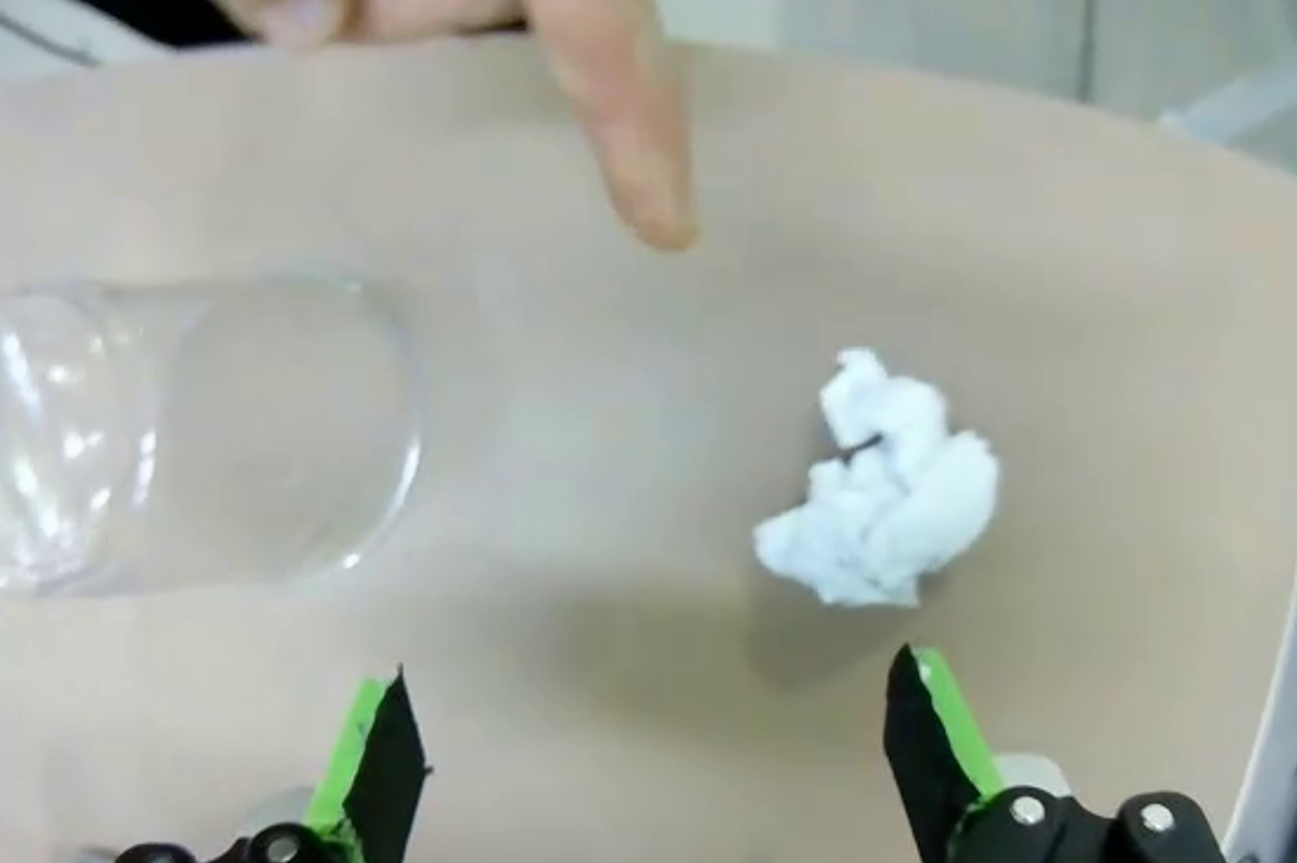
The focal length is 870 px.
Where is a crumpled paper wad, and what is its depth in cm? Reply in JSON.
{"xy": [883, 482], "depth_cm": 18.8}
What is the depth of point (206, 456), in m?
0.147
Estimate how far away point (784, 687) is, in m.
0.226
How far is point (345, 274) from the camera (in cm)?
23.0
